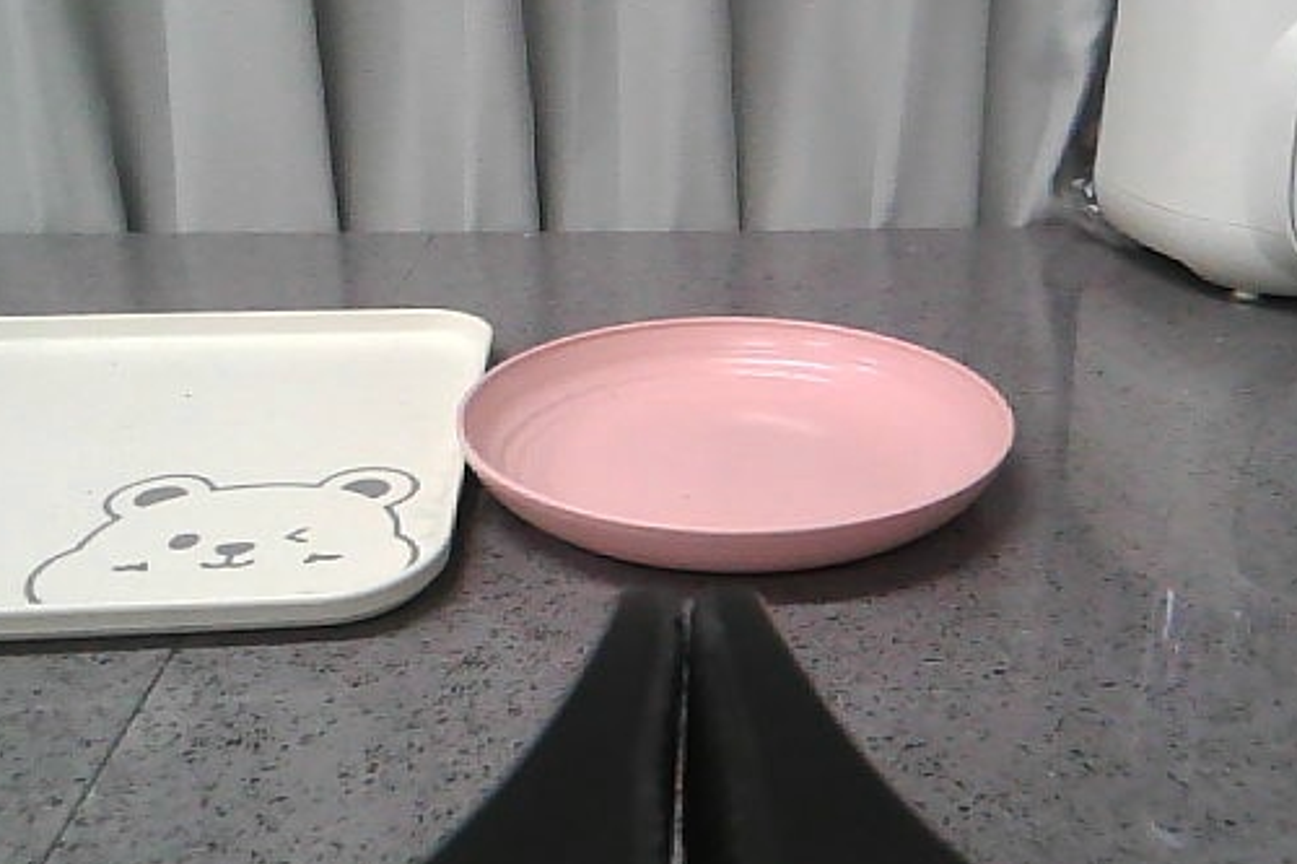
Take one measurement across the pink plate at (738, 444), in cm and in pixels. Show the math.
True size ≈ 18.7 cm
Endpoints: (465, 444), (1010, 444)
Size in pixels = 1010 - 465 = 545 px
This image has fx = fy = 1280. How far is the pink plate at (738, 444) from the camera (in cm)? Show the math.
Depth = focal length × true size / size in pixels = 1280 × 18.7 / 545 = 43.9 cm
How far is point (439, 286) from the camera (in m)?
0.71
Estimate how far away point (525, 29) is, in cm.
79.6
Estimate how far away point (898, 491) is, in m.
0.44
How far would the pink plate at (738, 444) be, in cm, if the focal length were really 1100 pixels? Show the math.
Depth = focal length × true size / size in pixels = 1100 × 18.7 / 545 = 37.7 cm
